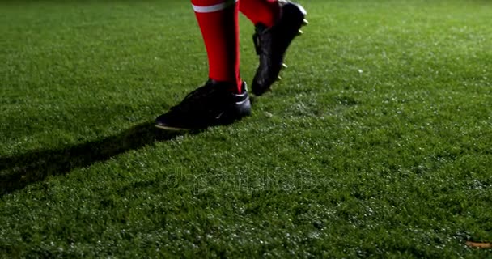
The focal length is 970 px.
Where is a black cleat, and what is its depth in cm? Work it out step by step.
Position in the image: (207, 108)
Edge pixels: (155, 123), (248, 95)
Apparent span = √((248 − 155)² + (123 − 95)²) = 97 px
True span ≈ 27.0 cm
Depth = focal length × true span ÷ apparent span = 970 × 27.0 ÷ 97 = 270.0 cm
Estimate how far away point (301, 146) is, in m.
2.522
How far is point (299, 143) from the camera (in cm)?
254.7
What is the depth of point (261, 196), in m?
2.255
